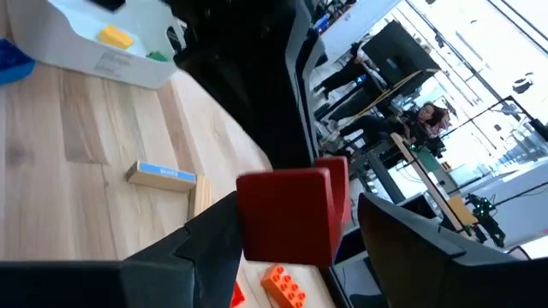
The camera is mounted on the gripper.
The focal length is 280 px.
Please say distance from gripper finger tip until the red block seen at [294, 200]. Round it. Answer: The red block seen at [294, 200] is 1 inch away.
